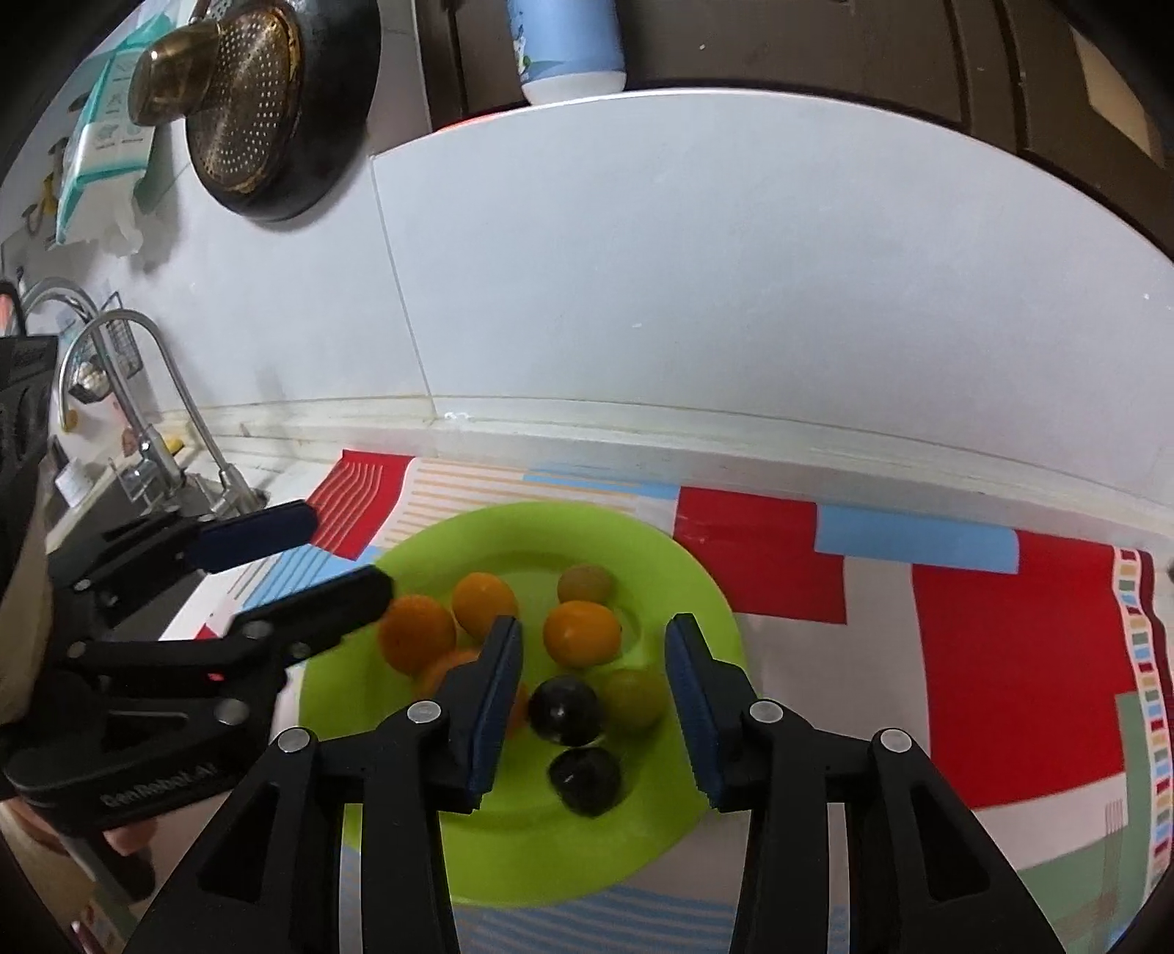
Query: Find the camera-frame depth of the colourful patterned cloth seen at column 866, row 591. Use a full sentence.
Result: From the viewpoint of this photo, the colourful patterned cloth seen at column 866, row 591 is 21.8 cm away.
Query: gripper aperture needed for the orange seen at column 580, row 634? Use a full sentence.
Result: The orange seen at column 580, row 634 has a width of 3.5 cm.
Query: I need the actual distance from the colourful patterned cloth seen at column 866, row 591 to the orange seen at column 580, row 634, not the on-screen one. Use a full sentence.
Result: In the real scene, the colourful patterned cloth seen at column 866, row 591 and the orange seen at column 580, row 634 are separated by 16.1 cm, point to point.
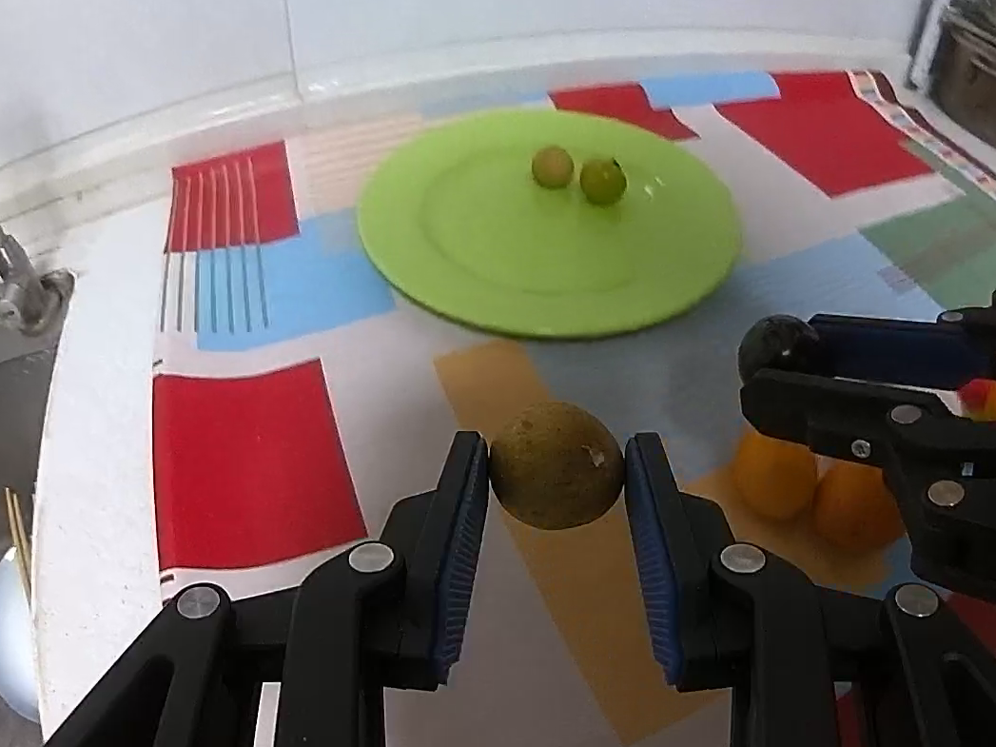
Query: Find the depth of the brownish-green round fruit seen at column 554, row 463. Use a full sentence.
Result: From the viewpoint of this photo, the brownish-green round fruit seen at column 554, row 463 is 10.6 cm away.
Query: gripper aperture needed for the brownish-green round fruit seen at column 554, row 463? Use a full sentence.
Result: The brownish-green round fruit seen at column 554, row 463 has a width of 2.6 cm.
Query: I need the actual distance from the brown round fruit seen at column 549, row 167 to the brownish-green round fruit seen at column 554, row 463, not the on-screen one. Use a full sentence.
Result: In the real scene, the brown round fruit seen at column 549, row 167 and the brownish-green round fruit seen at column 554, row 463 are separated by 27.1 cm, point to point.
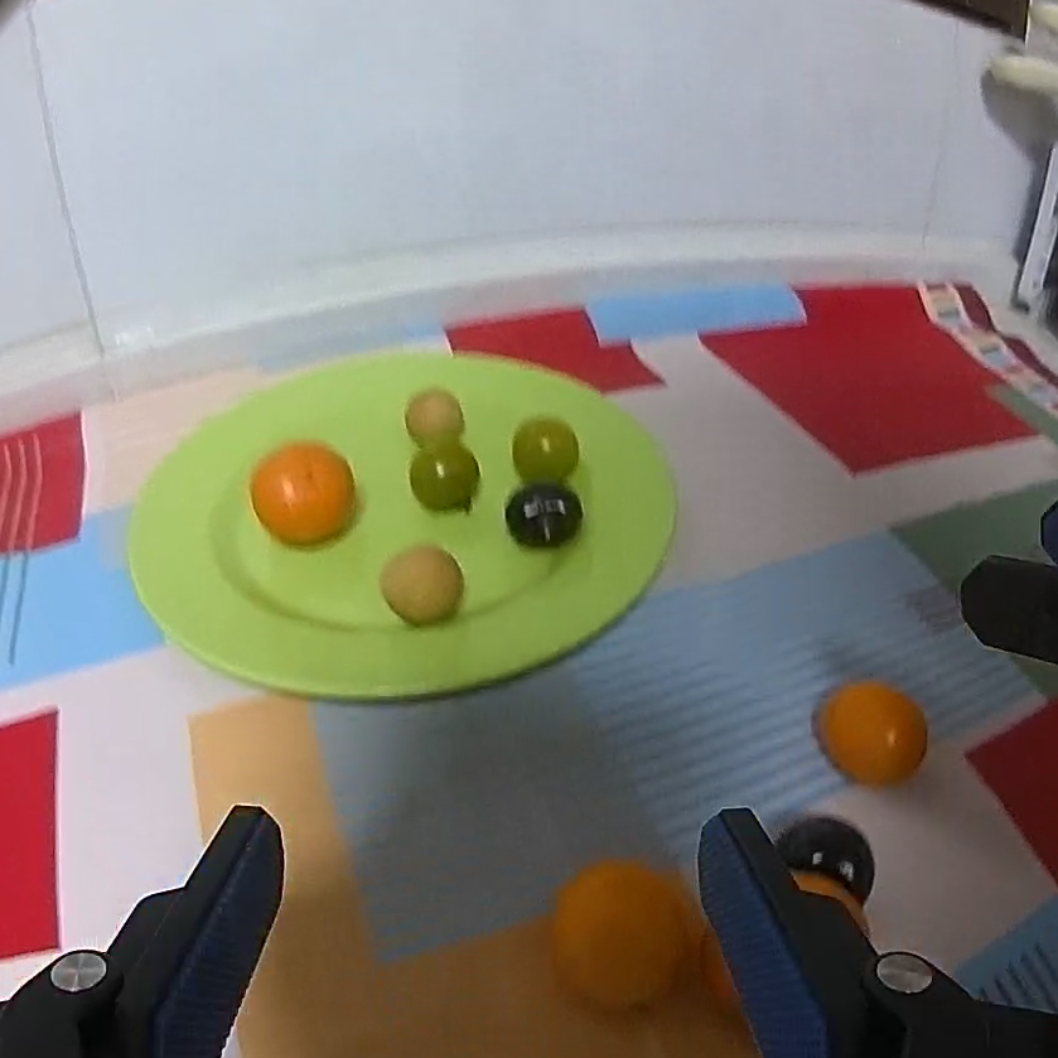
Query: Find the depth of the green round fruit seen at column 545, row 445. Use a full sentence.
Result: From the viewpoint of this photo, the green round fruit seen at column 545, row 445 is 30.9 cm away.
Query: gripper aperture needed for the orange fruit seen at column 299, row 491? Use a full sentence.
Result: The orange fruit seen at column 299, row 491 has a width of 4.0 cm.
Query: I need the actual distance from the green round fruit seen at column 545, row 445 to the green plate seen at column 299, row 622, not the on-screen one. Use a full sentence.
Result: In the real scene, the green round fruit seen at column 545, row 445 and the green plate seen at column 299, row 622 are separated by 12.3 cm, point to point.
